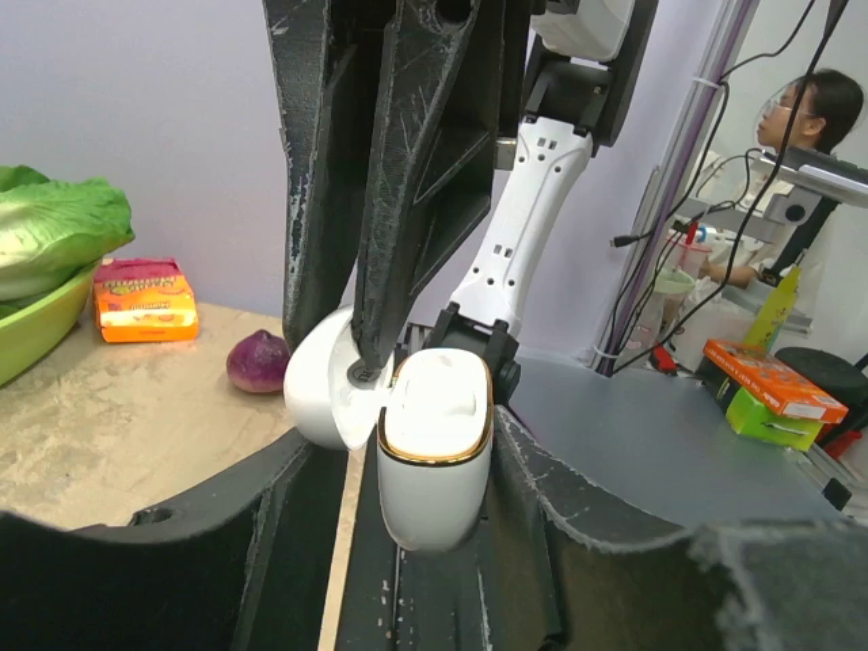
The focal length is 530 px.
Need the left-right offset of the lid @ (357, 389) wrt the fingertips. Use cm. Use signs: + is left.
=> +1.1
